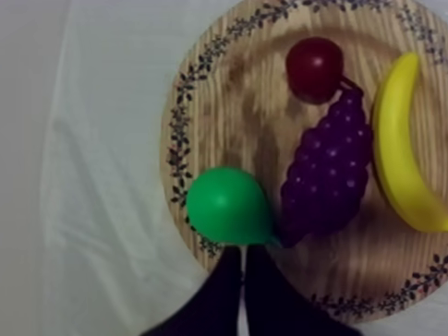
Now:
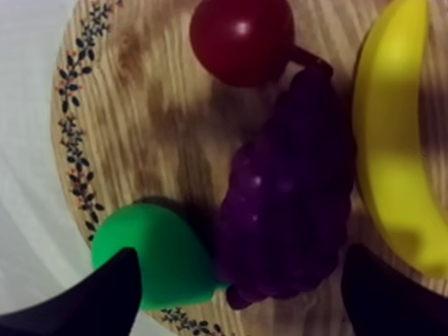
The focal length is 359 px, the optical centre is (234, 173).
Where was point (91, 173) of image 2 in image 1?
[189, 149]
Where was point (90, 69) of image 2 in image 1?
[205, 77]
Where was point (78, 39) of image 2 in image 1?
[201, 56]
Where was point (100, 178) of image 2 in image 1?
[195, 153]
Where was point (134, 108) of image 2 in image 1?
[232, 107]
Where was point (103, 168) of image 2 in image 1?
[200, 146]
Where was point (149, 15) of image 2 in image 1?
[254, 49]
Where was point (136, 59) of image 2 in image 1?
[239, 76]
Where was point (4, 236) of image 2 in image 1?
[78, 204]
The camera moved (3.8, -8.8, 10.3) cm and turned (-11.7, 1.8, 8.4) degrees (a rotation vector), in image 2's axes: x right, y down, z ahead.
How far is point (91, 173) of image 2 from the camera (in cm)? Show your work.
Match in image 1: (189, 149)
Lens distortion: too large to triangulate
Depth: about 24.2 cm
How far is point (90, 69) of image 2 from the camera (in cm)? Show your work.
Match in image 1: (205, 77)
Lens distortion: too large to triangulate
Depth: about 21.5 cm
